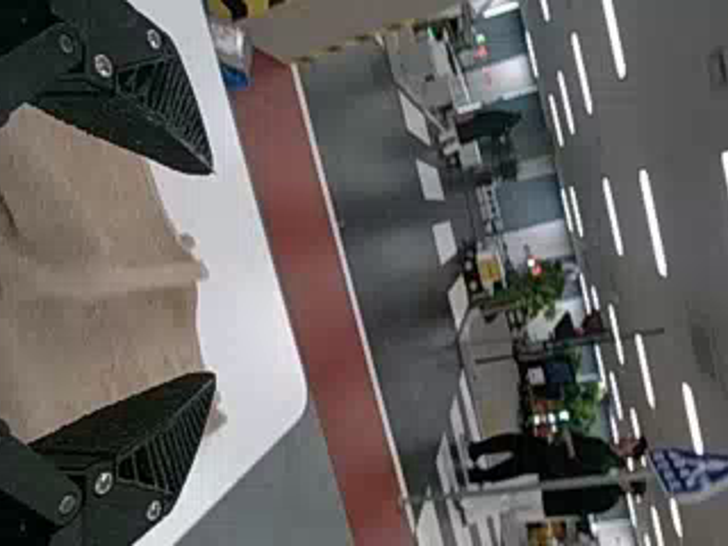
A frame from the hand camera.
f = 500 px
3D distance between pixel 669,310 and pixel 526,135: 23 feet
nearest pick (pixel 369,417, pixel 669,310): pixel 369,417
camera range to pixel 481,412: 23 feet
